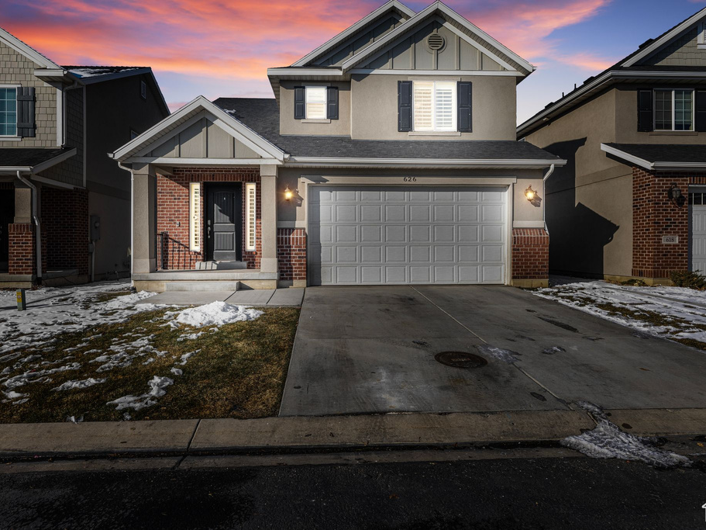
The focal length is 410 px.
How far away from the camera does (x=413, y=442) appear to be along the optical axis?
3.15 meters

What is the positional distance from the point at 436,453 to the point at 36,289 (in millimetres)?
11543

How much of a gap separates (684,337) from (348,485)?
5.98 meters

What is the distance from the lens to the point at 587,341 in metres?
5.86

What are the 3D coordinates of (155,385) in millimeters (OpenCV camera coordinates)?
(-1986, 1206, 4012)

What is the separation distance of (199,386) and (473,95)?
37.9ft

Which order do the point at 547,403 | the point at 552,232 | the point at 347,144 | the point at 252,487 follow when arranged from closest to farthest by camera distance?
1. the point at 252,487
2. the point at 547,403
3. the point at 347,144
4. the point at 552,232

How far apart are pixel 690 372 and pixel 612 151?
9.71 metres

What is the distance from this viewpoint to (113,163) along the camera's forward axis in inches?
564

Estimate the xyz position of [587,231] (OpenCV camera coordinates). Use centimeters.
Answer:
(801, -114, 1418)

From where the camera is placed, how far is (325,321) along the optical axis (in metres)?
6.92

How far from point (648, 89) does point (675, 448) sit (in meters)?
13.5

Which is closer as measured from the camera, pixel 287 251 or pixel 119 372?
pixel 119 372

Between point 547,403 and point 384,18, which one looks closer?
point 547,403

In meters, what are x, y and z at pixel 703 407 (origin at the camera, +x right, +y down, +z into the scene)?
(3.14, 1.28, 3.75)

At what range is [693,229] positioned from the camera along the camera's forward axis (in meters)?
11.9

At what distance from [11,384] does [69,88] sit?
1136 centimetres

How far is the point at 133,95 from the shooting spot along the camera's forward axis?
15583 millimetres

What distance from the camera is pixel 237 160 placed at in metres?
10.1

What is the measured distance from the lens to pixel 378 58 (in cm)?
1205

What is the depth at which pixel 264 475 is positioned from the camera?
2.72 meters

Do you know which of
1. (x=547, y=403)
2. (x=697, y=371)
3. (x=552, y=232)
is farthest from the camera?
(x=552, y=232)

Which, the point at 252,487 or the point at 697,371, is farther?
the point at 697,371
